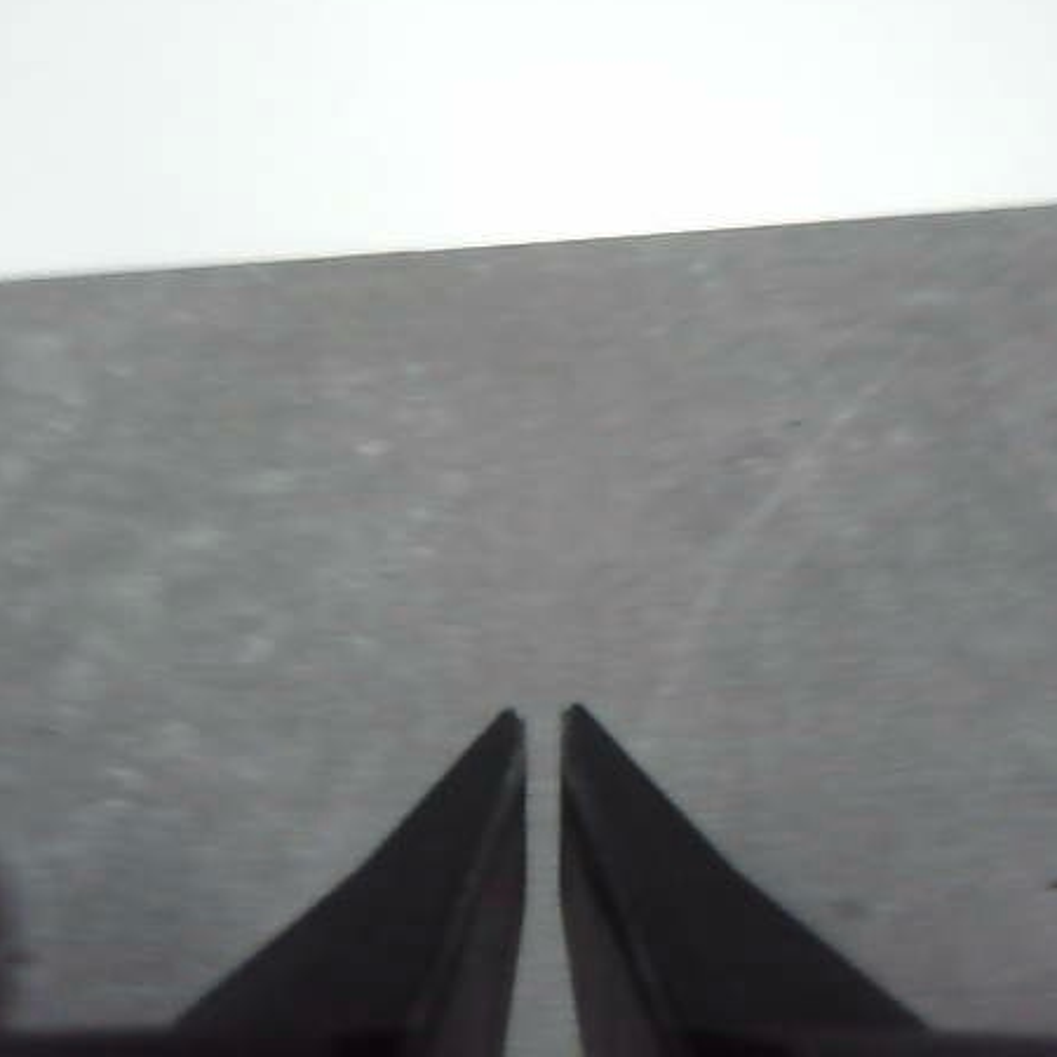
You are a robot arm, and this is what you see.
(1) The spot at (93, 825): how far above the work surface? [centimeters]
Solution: 0.0 centimetres
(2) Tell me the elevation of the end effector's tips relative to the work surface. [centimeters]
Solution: 12.9 centimetres
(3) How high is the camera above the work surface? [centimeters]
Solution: 21.8 centimetres
